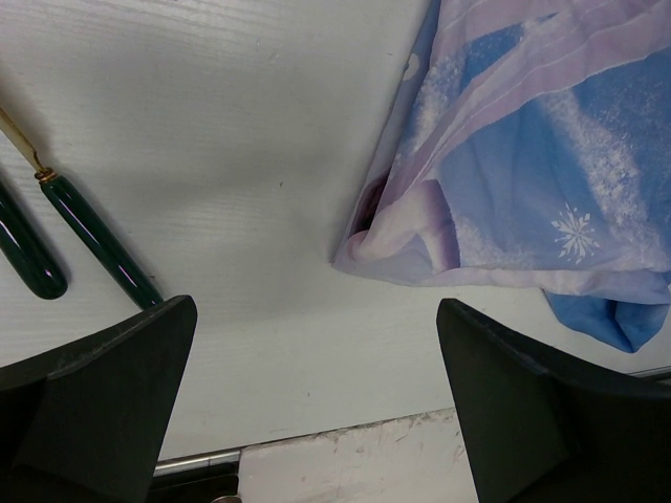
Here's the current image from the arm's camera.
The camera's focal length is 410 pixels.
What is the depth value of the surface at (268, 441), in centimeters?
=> 30.1 cm
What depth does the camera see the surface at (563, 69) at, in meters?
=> 0.229 m
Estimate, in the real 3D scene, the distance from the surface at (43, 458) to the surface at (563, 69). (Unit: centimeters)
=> 28.0 cm
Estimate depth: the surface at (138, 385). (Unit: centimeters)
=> 10.7 cm
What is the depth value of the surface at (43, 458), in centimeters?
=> 7.2 cm
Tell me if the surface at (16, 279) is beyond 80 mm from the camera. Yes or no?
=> yes
